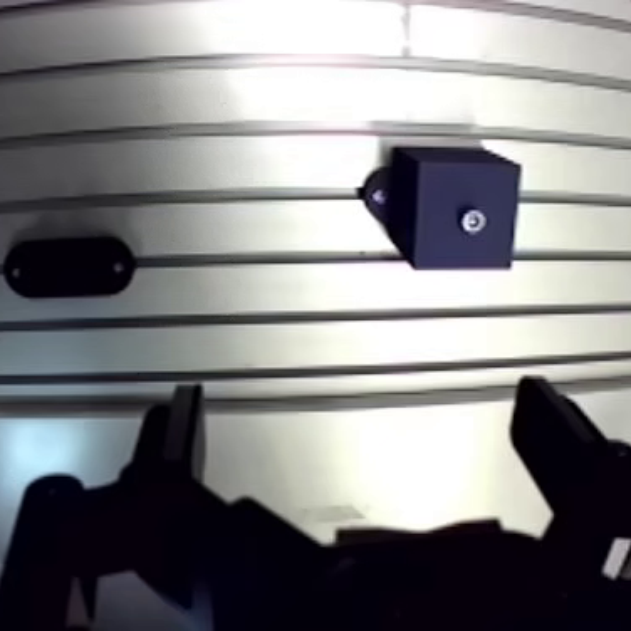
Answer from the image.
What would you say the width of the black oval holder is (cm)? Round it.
To fit around the black oval holder, the fingers should spread 4 centimeters.

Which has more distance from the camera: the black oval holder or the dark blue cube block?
Of the dark blue cube block and the black oval holder, the one with the larger depth is the black oval holder.

